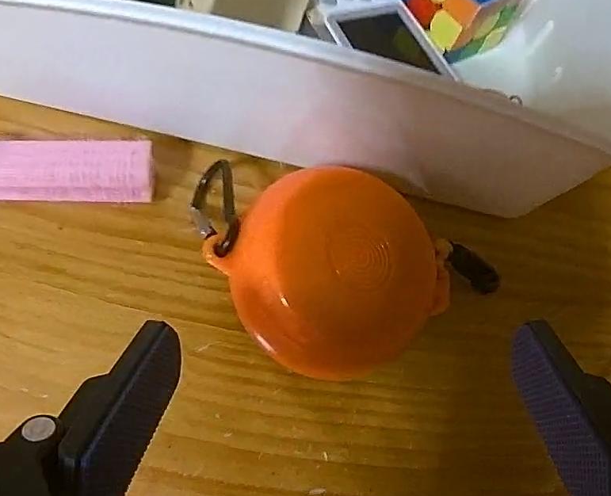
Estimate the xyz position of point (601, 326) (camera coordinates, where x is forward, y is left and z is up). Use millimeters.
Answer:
(208, -146, -43)

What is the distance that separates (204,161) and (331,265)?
8.7 cm

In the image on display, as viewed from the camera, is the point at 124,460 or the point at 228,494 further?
the point at 228,494

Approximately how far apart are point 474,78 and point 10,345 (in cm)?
26.0

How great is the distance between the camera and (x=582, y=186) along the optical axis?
0.234 metres

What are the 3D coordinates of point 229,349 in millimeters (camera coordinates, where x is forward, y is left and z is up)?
(183, 29, -39)

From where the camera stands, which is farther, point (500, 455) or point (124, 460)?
point (500, 455)

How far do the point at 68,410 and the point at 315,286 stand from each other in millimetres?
84

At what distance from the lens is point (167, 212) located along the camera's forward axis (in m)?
0.196

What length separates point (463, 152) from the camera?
166 mm

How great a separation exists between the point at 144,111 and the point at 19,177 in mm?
59

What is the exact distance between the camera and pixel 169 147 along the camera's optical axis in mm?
205

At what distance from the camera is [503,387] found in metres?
0.192

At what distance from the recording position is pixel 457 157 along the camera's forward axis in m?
0.171

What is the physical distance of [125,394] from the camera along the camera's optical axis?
0.088 metres

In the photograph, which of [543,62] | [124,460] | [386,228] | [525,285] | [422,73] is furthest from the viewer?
[543,62]

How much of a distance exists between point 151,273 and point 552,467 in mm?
192

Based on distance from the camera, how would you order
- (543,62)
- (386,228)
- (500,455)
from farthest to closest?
(543,62)
(500,455)
(386,228)

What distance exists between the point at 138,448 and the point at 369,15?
20.9cm

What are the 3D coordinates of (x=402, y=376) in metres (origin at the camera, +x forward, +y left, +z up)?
(0.189, -0.038, -0.052)

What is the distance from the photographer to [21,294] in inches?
6.90

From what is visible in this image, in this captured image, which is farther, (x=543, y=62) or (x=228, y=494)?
(x=543, y=62)

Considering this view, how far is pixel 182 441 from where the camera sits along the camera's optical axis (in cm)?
16.9
